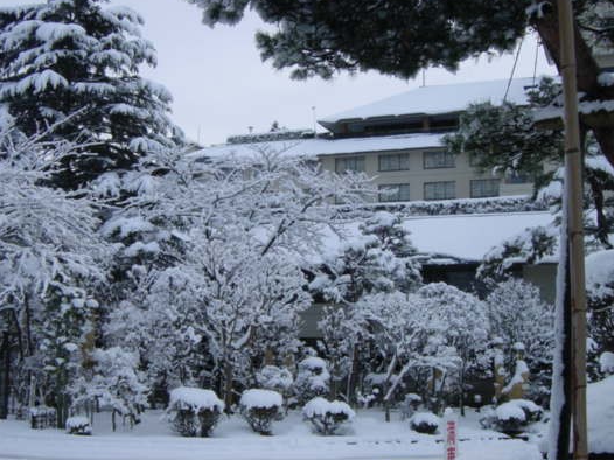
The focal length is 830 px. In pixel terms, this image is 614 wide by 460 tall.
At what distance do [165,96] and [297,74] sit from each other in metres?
22.9

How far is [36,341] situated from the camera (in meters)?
22.2

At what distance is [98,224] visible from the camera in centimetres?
2717

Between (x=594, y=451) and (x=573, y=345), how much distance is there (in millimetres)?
1274

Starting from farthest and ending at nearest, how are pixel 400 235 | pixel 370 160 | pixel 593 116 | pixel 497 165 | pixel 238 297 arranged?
pixel 370 160 > pixel 400 235 > pixel 238 297 > pixel 497 165 > pixel 593 116

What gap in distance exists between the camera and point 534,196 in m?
22.4

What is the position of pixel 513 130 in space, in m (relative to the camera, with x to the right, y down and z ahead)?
(2.13, -1.03, 8.53)

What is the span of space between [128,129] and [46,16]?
4.85 meters

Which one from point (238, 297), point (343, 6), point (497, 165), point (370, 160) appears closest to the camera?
point (343, 6)

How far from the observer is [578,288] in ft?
15.6

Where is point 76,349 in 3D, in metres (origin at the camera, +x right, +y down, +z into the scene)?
(-5.36, 2.78, 19.36)

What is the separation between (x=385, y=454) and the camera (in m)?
18.0

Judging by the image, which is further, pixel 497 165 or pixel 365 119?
pixel 365 119

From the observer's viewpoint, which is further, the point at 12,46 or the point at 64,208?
the point at 12,46

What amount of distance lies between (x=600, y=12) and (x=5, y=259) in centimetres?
1771

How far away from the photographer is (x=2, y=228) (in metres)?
21.3

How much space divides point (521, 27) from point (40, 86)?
72.4 feet

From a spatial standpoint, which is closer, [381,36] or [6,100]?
[381,36]

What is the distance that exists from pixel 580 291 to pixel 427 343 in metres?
18.2

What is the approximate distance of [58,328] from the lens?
19.5 meters

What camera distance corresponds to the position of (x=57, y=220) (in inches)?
880

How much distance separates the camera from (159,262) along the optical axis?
2656 centimetres

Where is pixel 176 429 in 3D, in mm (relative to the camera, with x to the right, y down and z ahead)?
(-3048, 4662, 19462)
